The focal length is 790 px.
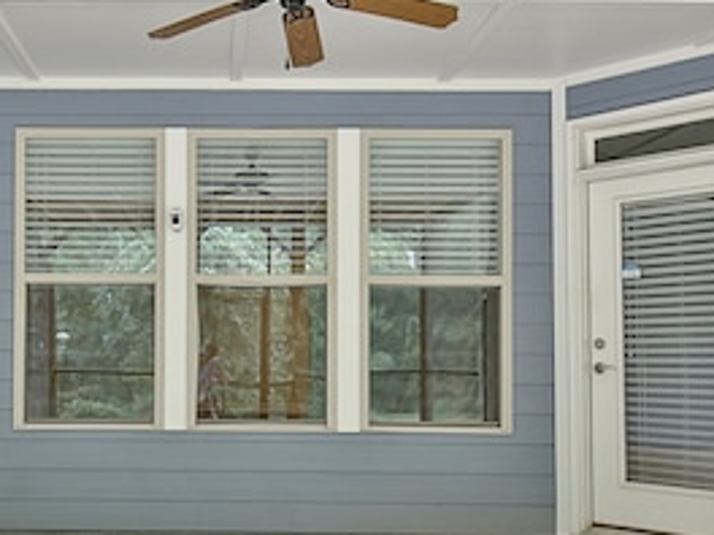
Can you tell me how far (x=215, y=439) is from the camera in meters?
4.18

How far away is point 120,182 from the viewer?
427 centimetres

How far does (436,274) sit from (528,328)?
0.56 metres

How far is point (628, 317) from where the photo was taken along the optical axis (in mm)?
4407

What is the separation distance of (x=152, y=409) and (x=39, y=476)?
27.9 inches

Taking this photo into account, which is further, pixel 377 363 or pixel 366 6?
pixel 377 363

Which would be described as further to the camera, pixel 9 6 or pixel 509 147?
pixel 509 147

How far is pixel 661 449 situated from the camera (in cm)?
428

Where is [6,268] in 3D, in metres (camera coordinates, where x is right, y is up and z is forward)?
(-1.90, 0.00, 4.05)

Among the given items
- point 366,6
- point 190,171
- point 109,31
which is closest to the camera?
point 366,6

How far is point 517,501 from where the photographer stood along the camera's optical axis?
4.39 metres

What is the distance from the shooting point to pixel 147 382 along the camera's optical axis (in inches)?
165

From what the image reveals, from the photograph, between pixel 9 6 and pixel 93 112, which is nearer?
pixel 9 6

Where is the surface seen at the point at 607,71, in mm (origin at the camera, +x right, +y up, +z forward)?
(1231, 991, 4487)

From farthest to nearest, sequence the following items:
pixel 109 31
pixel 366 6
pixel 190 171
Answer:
pixel 190 171
pixel 109 31
pixel 366 6

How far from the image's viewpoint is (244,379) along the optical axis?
14.1 feet

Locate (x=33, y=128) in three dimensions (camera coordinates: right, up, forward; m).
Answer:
(-1.78, 0.77, 4.16)

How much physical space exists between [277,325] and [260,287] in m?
0.23

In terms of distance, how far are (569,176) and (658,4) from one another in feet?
3.35

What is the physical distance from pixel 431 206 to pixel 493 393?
1.07 meters

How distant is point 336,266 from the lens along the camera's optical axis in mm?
4361

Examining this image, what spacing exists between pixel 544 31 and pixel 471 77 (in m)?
0.59

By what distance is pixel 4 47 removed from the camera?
370 cm
